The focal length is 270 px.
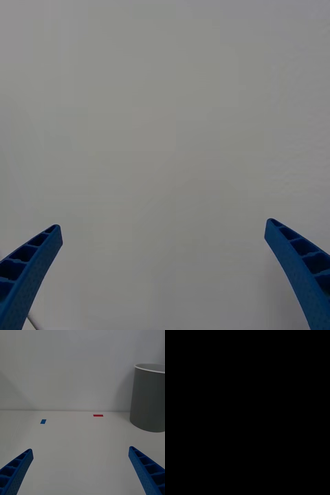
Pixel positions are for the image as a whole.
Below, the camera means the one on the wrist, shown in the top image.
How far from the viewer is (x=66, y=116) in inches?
12.43

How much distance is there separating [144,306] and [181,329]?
43 millimetres

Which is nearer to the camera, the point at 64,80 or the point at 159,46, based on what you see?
the point at 159,46

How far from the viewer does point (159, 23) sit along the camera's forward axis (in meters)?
0.250

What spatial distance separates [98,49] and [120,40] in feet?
0.095

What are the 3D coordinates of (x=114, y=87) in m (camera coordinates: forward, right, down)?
(0.277, -0.052, -0.080)

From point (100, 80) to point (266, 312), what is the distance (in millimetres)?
262

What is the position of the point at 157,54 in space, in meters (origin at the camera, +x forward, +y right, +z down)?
(0.252, -0.008, -0.105)

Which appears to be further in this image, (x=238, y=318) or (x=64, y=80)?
(x=64, y=80)

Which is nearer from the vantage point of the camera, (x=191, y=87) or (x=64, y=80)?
(x=191, y=87)

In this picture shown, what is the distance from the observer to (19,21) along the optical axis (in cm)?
34.9

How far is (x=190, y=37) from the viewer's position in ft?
0.772

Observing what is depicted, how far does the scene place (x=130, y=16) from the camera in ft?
0.872

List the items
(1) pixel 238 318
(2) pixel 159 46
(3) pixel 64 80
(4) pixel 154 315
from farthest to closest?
1. (3) pixel 64 80
2. (4) pixel 154 315
3. (2) pixel 159 46
4. (1) pixel 238 318

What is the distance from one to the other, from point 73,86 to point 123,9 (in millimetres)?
101

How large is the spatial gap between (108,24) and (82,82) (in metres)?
0.069

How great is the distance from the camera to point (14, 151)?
37.7 cm

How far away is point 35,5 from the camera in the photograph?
33.5cm

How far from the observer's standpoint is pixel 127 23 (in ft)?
0.879

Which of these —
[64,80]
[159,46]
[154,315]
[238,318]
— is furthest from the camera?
[64,80]

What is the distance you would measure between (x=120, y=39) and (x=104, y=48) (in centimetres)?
2.1

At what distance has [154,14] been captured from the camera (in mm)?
252

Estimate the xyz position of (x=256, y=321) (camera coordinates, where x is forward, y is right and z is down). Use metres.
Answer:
(0.215, 0.072, 0.122)
